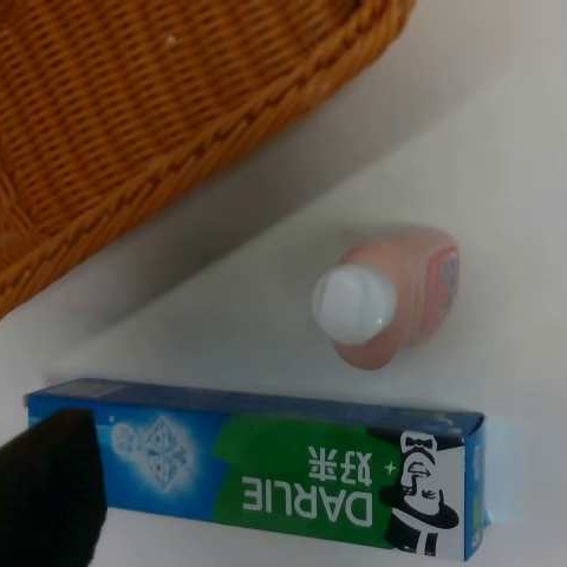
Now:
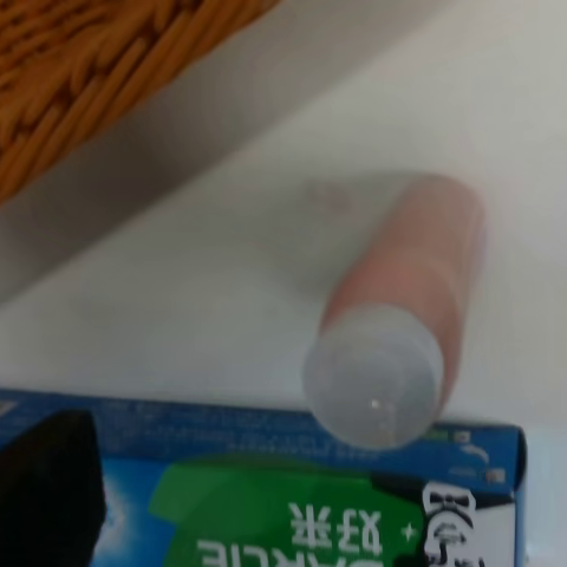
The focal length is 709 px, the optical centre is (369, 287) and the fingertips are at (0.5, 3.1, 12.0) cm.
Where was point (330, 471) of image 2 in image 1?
[339, 424]
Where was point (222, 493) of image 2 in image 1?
[264, 438]
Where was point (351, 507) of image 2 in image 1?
[351, 449]
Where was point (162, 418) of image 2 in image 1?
[228, 397]
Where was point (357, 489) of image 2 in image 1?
[356, 435]
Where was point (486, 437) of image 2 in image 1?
[455, 416]
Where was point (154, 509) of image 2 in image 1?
[214, 452]
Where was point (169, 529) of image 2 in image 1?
[223, 468]
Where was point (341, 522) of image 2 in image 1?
[344, 461]
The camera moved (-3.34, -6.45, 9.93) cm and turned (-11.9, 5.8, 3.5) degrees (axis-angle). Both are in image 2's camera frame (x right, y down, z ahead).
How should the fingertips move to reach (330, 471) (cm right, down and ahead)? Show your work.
In image 1: (339, 424)
Lens distortion: small
Corrected for the turn = (339, 424) rotated by (11.9, -5.8, -3.5) degrees = (271, 279)
Parallax in y = 279 - 471 = -192 px
Pixels from centre = 279 - 287 = -8 px
Depth = (focal length * move down - pixels from centre * move ahead) / parallax = (709 * (-6.45) - (-8) * 9.93) / (-192) = (-4573.05 - (-79.44)) / (-192) = -4493.61 / (-192) = 23.4 cm
Right of the camera = (x - centre x) * depth / focal length = (330 - 369) * 23.4 / 709 = -1.3 cm
Down from the camera = (y - centre y) * depth / focal length = (471 - 287) * 23.4 / 709 = 6.1 cm
Offset = (right, down, depth) - fingertips = (-1.3, 6.1, 23.4) - (0.5, 3.1, 12.0) = (-1.8, 3.0, 11.4) cm
Between the fingers? no
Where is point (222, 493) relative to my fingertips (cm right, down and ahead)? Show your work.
In image 1: (264, 438)
Lens distortion: small
Corrected for the turn = (264, 438) rotated by (11.9, -5.8, -3.5) degrees = (197, 298)
Parallax in y = 298 - 493 = -195 px
Pixels from centre = 298 - 287 = 11 px
Depth = (focal length * move down - pixels from centre * move ahead) / parallax = (709 * (-6.45) - 11 * 9.93) / (-195) = (-4573.05 - 109.23) / (-195) = -4682.28 / (-195) = 24.0 cm
Right of the camera = (x - centre x) * depth / focal length = (222 - 369) * 24.0 / 709 = -5.0 cm
Down from the camera = (y - centre y) * depth / focal length = (493 - 287) * 24.0 / 709 = 7.0 cm
Offset = (right, down, depth) - fingertips = (-5.0, 7.0, 24.0) - (0.5, 3.1, 12.0) = (-5.5, 3.9, 12.0) cm
Between the fingers? no
